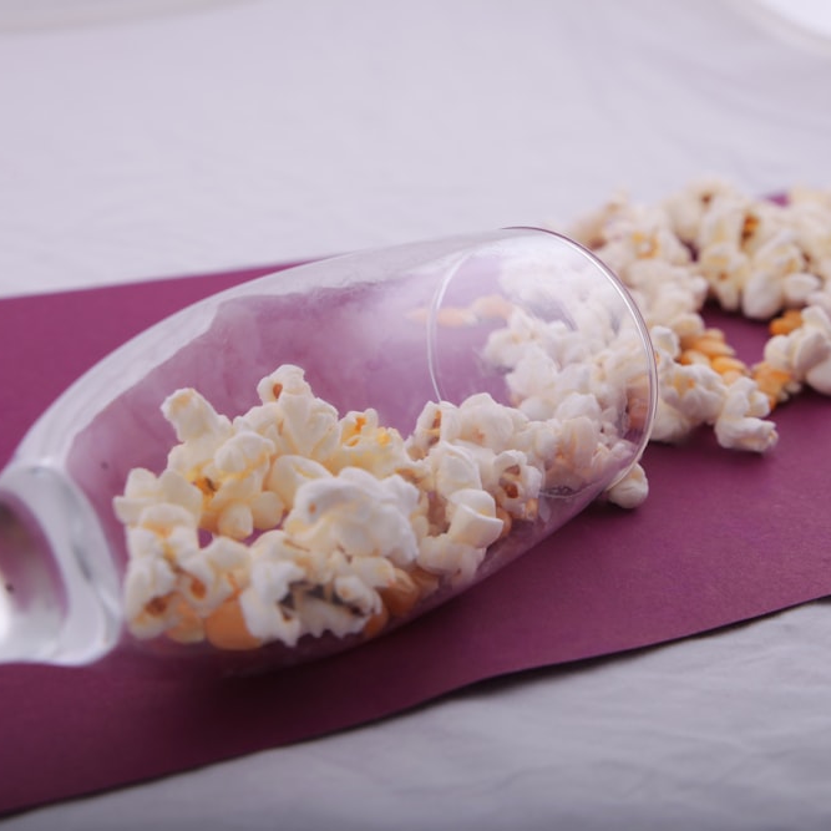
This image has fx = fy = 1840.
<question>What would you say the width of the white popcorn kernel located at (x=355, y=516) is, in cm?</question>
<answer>I'd estimate 2.0 centimetres.</answer>
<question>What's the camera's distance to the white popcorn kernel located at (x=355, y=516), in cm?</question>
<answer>It's roughly 30.6 centimetres from the lens.</answer>
